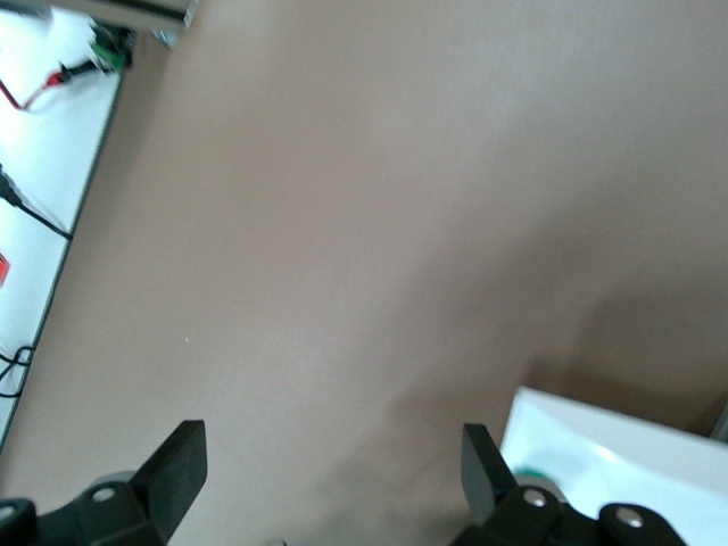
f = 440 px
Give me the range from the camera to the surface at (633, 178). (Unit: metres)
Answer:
0.324 metres
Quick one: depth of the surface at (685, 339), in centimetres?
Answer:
34.7 centimetres
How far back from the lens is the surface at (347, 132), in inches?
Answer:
15.2 inches
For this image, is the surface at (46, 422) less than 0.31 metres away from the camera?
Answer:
No
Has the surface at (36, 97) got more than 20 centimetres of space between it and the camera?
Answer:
Yes
